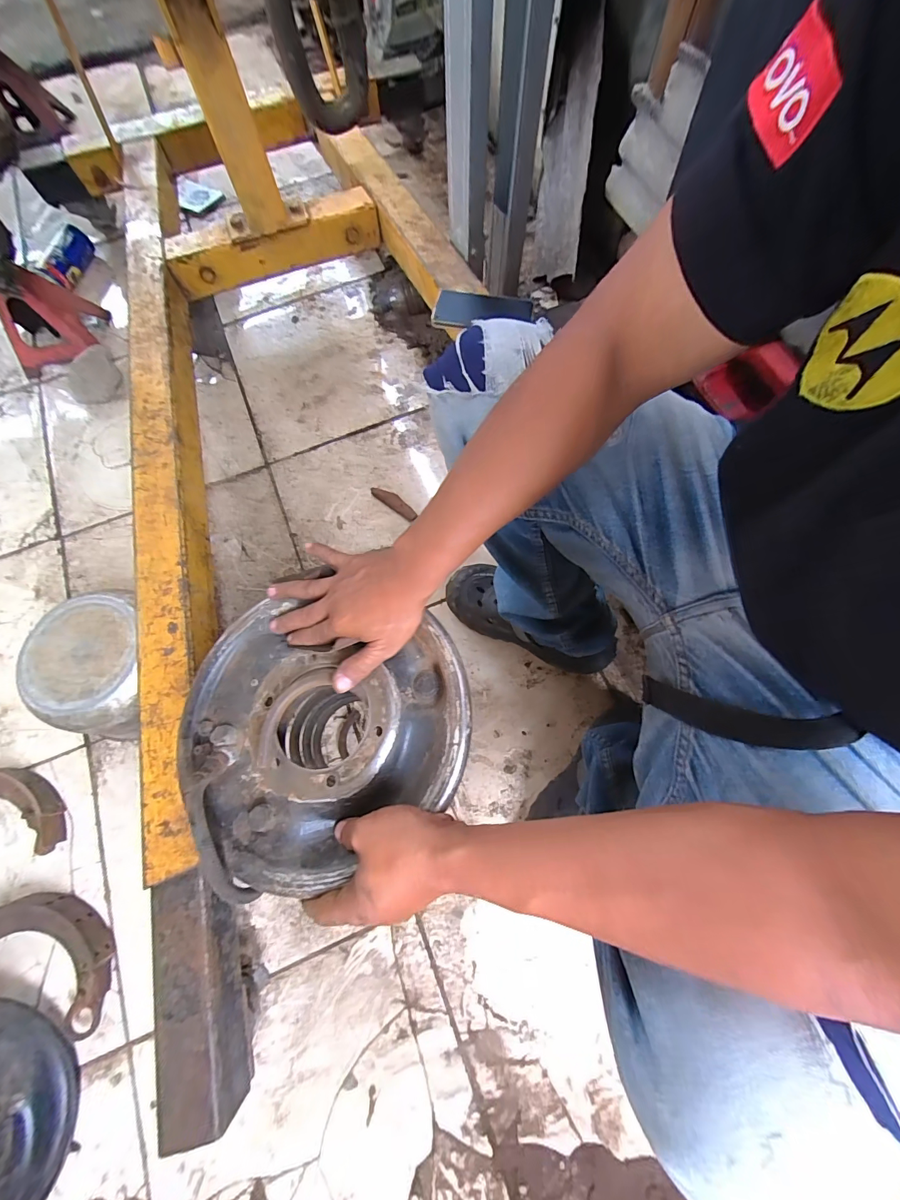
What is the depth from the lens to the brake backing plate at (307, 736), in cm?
37.0
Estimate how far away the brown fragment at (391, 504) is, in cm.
78.6
